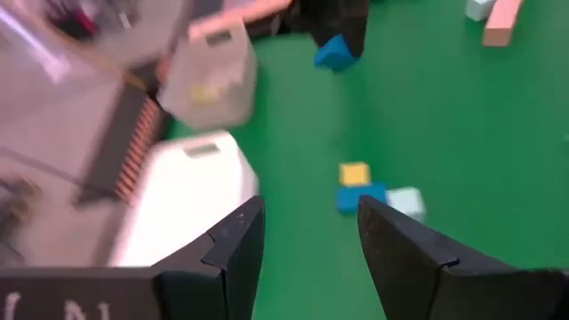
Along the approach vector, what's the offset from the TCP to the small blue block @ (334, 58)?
18.8 centimetres.
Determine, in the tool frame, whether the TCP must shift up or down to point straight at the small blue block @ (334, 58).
Up.
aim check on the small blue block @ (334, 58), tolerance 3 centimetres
No.
